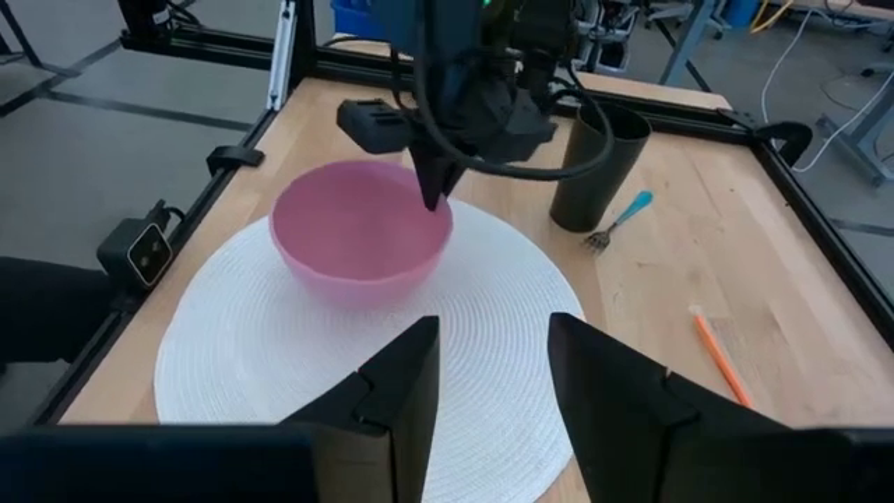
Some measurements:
Laterally, the orange stick lies away from the gripper tips by 23.9 centimetres to the right.
Depth-wise, along the approach, the dark cup lies in front of the fingers by 37.9 centimetres.
The orange stick lies ahead of the gripper tips, along the gripper axis, by 28.3 centimetres.
Horizontally, the dark cup is offset from the gripper to the right.
